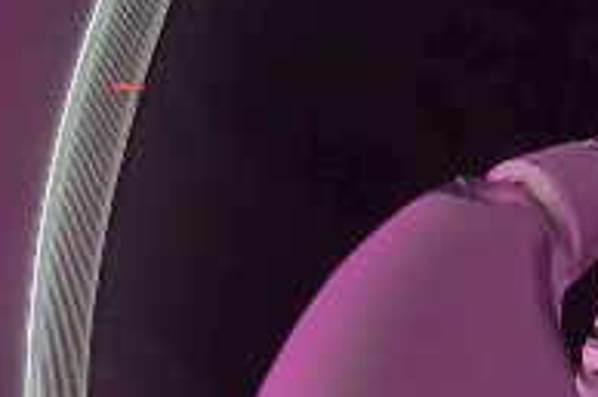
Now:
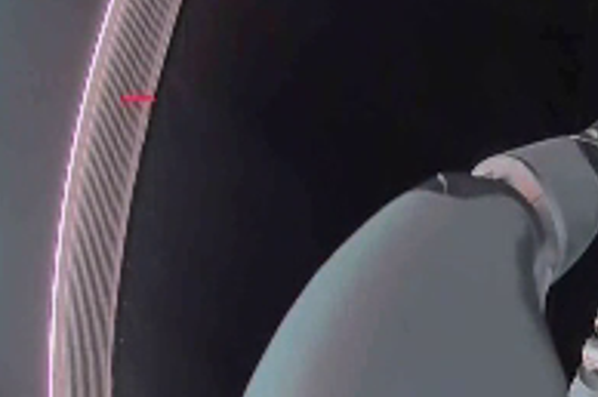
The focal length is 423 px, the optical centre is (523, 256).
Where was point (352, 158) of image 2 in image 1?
[337, 165]
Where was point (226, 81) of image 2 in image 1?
[216, 76]
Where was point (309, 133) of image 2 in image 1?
[296, 137]
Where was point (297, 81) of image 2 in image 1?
[286, 83]
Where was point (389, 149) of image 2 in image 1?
[374, 159]
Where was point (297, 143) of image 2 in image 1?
[283, 145]
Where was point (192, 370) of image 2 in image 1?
[171, 363]
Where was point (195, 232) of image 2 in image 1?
[179, 225]
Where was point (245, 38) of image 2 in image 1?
[236, 35]
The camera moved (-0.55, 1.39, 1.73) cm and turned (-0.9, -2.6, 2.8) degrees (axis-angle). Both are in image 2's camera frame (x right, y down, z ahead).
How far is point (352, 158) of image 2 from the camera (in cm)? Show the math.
In image 1: (337, 165)
Lens distortion: too large to triangulate
Estimated depth ≈ 75.0 cm
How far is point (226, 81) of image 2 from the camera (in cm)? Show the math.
In image 1: (216, 76)
Lens distortion: too large to triangulate
Estimated depth ≈ 89.5 cm
